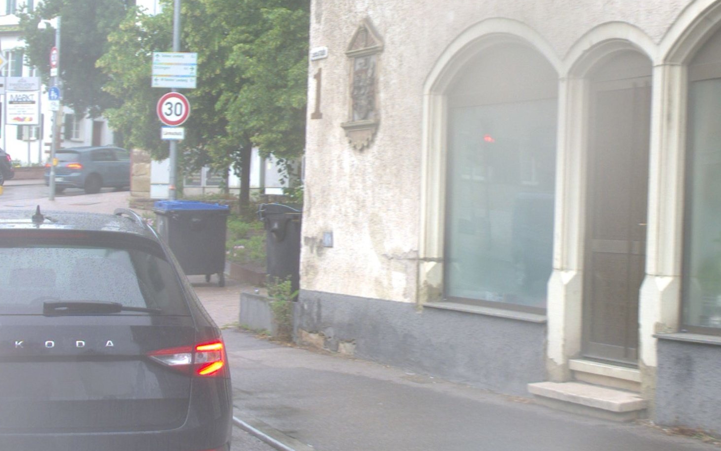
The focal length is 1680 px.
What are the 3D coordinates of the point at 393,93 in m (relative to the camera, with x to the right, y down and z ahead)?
(0.30, -1.19, 15.24)

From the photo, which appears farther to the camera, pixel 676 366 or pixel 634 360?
pixel 634 360

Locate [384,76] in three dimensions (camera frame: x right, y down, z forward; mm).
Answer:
(221, -1361, 15543)

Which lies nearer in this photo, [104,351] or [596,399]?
[104,351]

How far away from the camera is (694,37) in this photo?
1090 cm

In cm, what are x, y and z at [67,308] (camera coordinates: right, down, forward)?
(-116, 32, 663)

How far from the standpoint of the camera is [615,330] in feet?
40.2

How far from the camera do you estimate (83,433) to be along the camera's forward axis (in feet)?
21.8

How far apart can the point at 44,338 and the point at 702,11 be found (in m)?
5.61

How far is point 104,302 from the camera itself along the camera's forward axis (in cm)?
669

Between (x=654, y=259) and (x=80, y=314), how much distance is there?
18.8 feet

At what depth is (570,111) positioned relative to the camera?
1223 cm

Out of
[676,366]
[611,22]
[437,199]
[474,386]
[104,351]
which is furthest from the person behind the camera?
[437,199]

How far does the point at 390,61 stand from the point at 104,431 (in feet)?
29.8

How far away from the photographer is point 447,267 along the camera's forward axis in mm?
14384

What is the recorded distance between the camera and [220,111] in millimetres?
34406

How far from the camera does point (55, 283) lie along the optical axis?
6.64m

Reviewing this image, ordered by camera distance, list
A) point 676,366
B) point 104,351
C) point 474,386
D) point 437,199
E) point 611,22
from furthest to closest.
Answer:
point 437,199
point 474,386
point 611,22
point 676,366
point 104,351

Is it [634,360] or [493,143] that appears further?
[493,143]

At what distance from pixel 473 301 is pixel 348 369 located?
1454mm

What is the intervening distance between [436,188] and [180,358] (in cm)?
787

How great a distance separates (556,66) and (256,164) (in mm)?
24152

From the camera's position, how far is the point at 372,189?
51.5 ft
